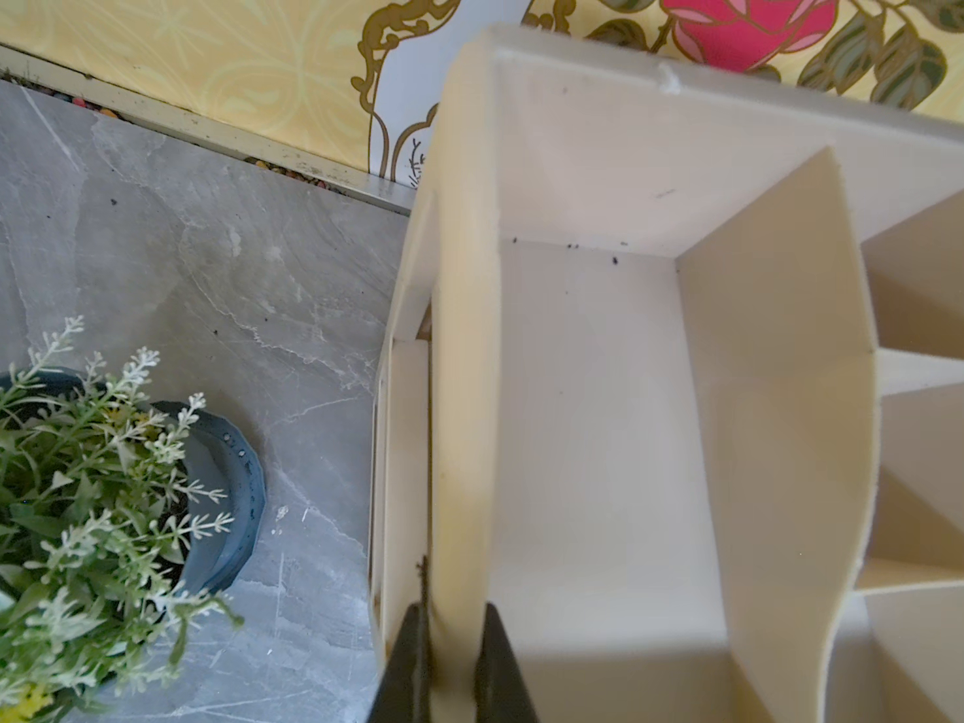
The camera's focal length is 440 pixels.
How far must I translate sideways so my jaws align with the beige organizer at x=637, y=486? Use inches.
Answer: Around 2.8 inches right.
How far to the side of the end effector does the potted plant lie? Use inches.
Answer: It's 5.7 inches left.
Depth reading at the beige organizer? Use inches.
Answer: The beige organizer sits about 6.3 inches away.
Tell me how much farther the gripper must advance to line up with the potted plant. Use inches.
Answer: Estimated 2.0 inches.
